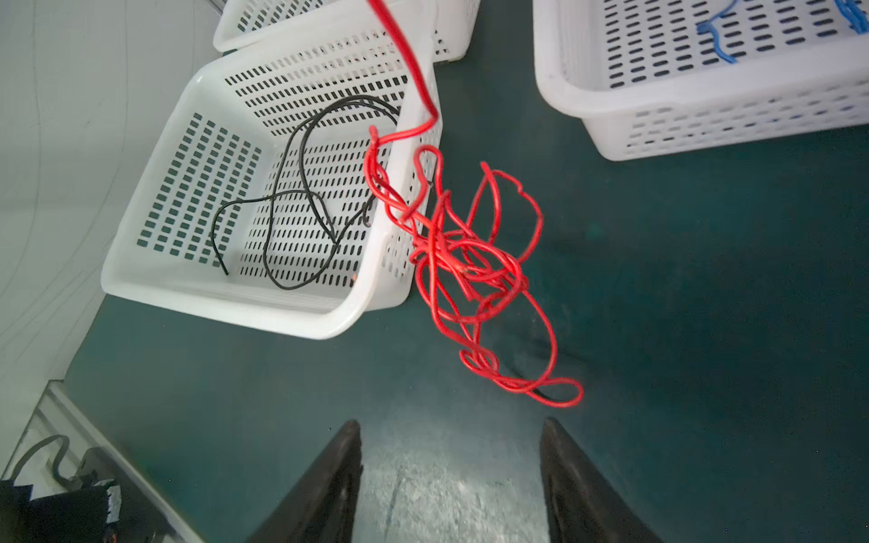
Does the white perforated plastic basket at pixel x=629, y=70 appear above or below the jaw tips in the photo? above
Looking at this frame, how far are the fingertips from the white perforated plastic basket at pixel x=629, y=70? 0.303 m
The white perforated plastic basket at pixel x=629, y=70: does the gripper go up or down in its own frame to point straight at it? up
